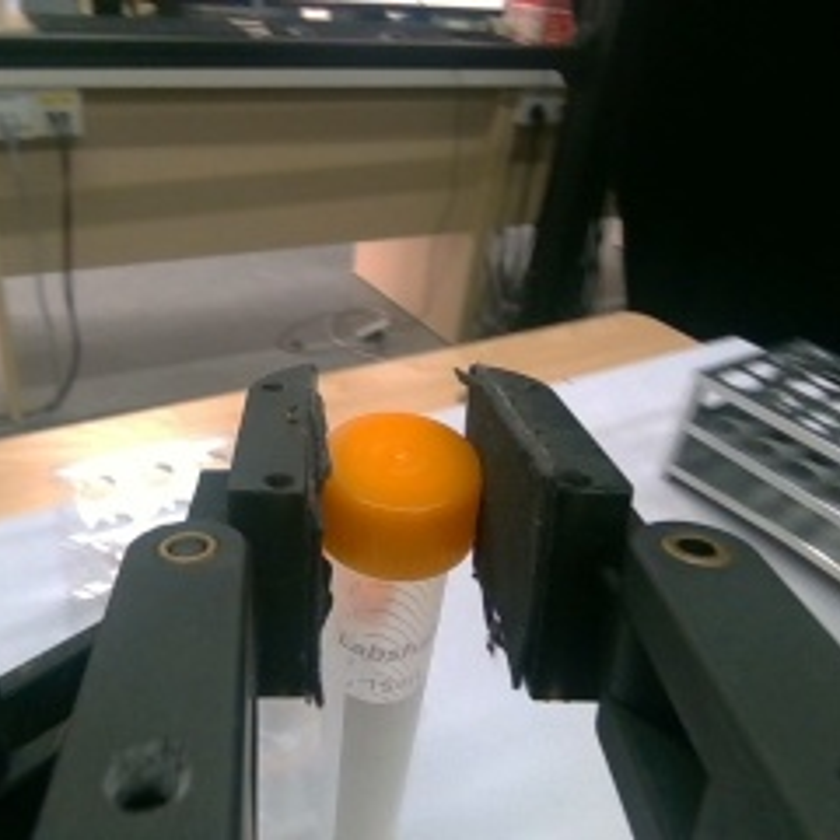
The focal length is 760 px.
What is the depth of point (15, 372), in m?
1.598
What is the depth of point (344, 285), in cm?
239.4
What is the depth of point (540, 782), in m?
0.283
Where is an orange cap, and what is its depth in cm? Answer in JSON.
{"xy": [400, 498], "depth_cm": 9.4}
